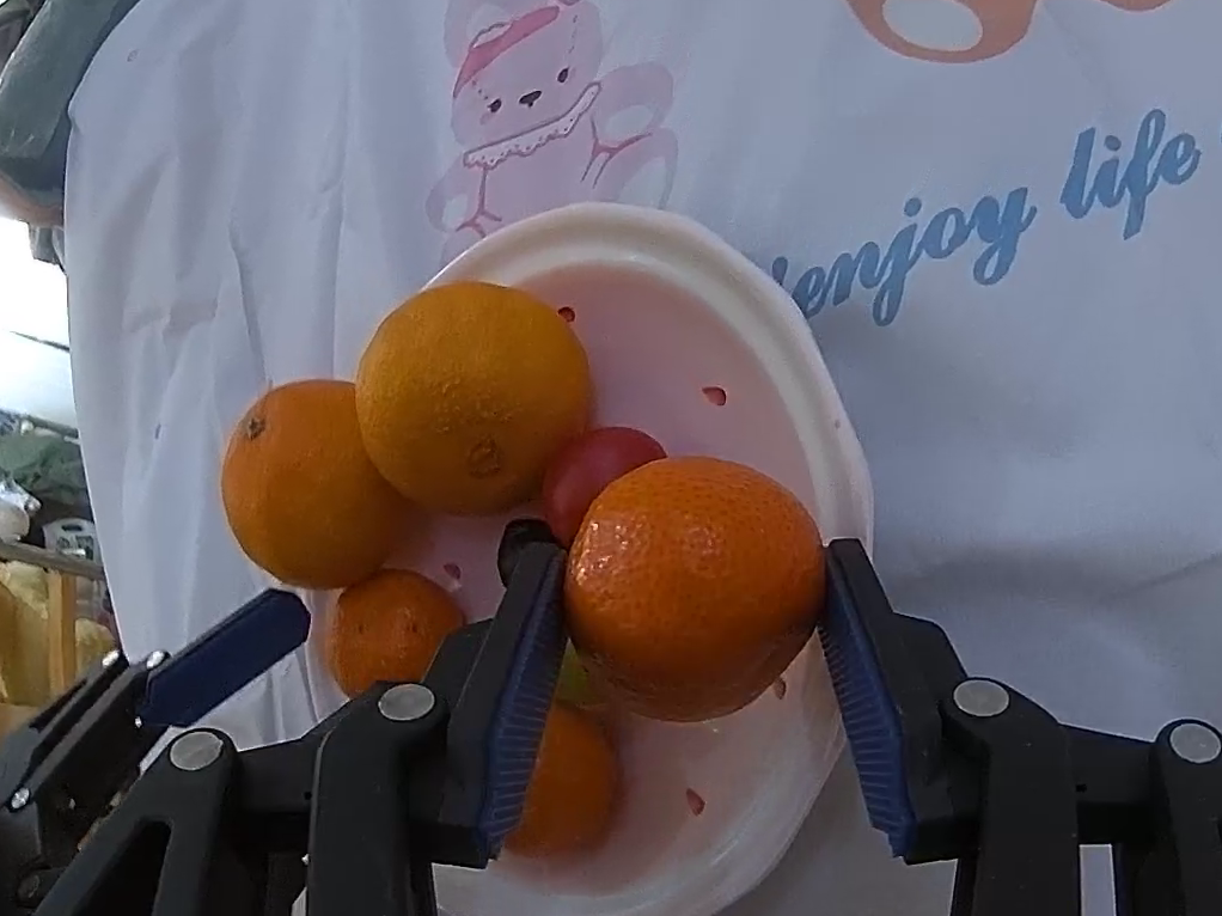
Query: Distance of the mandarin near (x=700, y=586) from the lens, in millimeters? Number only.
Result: 98
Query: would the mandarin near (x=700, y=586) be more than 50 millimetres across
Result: No
